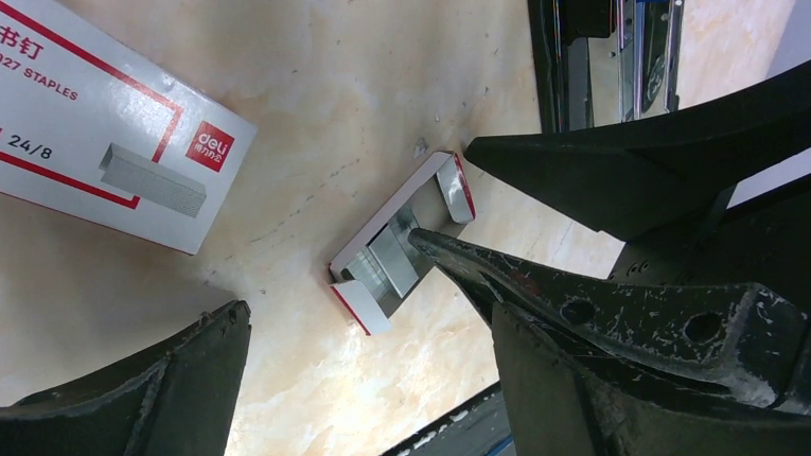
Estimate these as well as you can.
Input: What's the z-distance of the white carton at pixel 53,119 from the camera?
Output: ~0.091 m
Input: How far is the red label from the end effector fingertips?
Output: ~0.070 m
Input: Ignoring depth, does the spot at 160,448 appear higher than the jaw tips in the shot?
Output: no
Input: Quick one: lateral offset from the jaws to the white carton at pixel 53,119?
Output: 0.063 m left
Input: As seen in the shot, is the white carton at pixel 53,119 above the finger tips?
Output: yes
